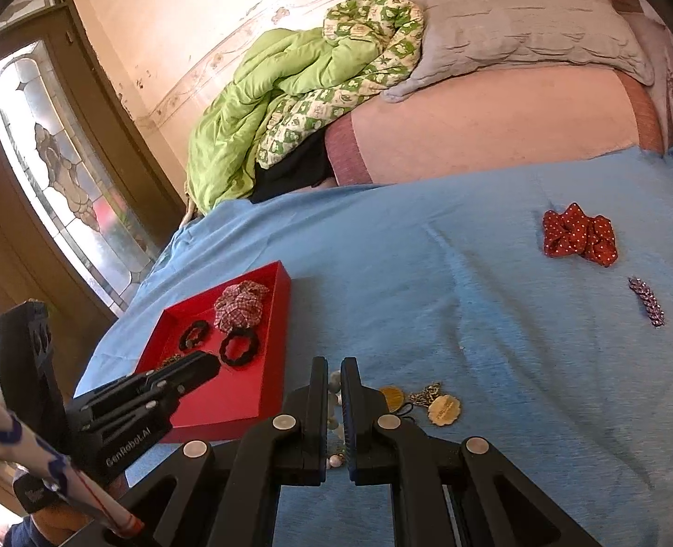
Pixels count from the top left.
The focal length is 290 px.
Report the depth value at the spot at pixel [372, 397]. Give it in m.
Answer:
I'd say 0.092 m.
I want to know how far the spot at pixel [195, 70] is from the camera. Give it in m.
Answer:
It's roughly 0.791 m from the lens.
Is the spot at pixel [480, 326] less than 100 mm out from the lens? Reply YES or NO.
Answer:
NO
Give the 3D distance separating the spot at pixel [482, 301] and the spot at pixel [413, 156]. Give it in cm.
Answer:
My estimate is 38.3 cm.
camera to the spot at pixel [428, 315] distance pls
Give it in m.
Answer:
Depth: 0.261 m.
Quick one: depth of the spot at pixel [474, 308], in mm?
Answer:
About 242 mm.
